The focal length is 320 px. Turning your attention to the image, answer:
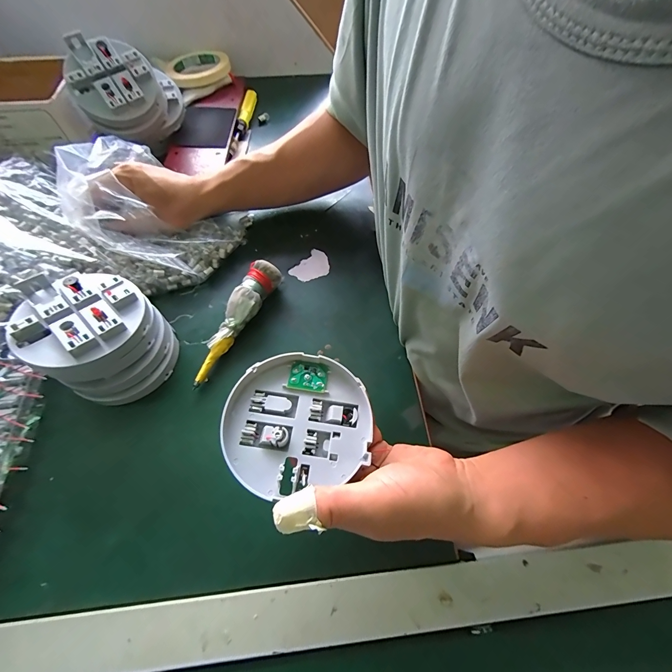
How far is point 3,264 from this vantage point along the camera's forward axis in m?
0.338

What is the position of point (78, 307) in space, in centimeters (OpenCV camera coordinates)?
(-22.8, -2.5, 28.4)

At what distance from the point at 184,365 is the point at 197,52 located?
1.868 ft

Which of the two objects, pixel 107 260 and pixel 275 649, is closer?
pixel 275 649

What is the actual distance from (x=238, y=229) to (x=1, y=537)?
368 millimetres

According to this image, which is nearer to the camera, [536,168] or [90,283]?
[536,168]

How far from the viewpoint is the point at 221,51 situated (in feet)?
1.801

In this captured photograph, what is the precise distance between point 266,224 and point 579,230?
0.367 metres

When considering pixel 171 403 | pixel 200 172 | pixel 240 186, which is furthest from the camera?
pixel 200 172

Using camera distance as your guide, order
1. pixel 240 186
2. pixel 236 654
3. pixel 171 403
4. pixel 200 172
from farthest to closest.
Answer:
pixel 200 172, pixel 240 186, pixel 171 403, pixel 236 654

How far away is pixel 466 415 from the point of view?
12.85 inches

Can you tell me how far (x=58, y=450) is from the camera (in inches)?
11.53

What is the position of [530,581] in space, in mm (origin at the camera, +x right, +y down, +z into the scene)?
(158, 199, 259)

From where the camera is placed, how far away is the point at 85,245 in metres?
0.365

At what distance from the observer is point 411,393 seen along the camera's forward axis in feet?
1.081

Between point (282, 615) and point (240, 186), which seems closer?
point (282, 615)

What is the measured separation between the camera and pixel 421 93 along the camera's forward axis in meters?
0.189

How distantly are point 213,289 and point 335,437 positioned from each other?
24.9 centimetres

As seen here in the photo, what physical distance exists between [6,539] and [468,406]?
0.410 m

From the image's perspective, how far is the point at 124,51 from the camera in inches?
16.28

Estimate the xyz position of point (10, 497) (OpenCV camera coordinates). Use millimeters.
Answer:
(-272, 135, 268)

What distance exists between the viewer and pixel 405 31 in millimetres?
193

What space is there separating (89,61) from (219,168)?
185 mm
